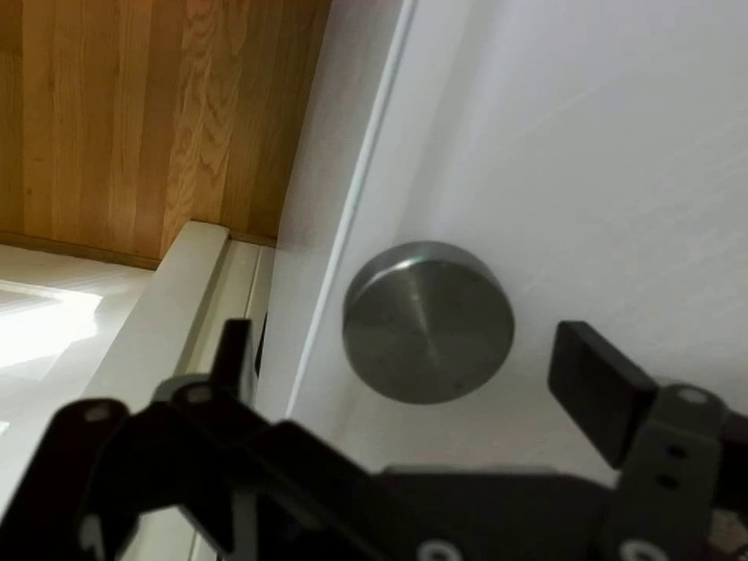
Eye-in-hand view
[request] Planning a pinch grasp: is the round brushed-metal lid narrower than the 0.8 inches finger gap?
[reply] no
